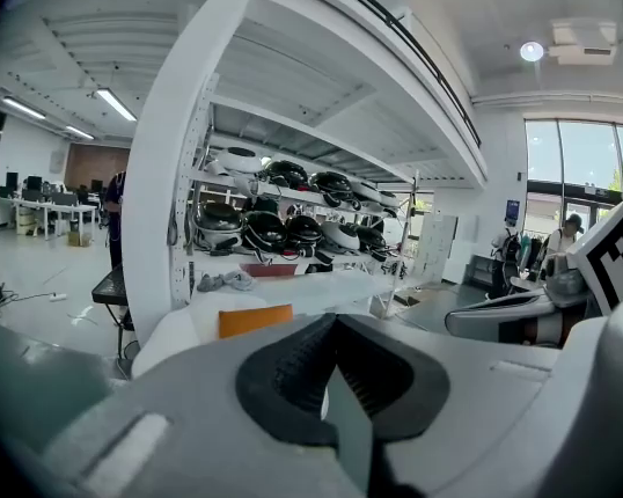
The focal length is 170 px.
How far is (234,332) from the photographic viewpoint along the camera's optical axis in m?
0.813

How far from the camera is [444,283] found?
138.00 inches

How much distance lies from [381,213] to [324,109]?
189.5 centimetres

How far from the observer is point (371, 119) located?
211.4 centimetres

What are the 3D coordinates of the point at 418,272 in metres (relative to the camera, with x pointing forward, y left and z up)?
(4.053, -2.751, -0.670)

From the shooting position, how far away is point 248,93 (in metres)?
1.883

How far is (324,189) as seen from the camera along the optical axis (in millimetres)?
1231

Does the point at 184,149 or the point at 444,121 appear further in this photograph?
the point at 444,121

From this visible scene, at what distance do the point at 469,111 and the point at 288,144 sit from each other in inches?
178.15

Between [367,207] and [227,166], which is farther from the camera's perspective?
[367,207]

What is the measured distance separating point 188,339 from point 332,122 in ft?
9.322

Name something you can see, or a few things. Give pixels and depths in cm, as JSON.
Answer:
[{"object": "pillow", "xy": [255, 320], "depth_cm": 87.8}]

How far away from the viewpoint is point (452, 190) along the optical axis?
3.544 m

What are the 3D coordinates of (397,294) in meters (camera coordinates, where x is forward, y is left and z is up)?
(2.773, -1.461, -0.817)

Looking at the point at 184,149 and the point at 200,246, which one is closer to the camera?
the point at 184,149

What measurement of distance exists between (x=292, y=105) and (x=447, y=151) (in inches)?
95.93

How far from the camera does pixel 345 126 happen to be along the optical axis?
8.125ft

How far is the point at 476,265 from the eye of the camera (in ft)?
9.973
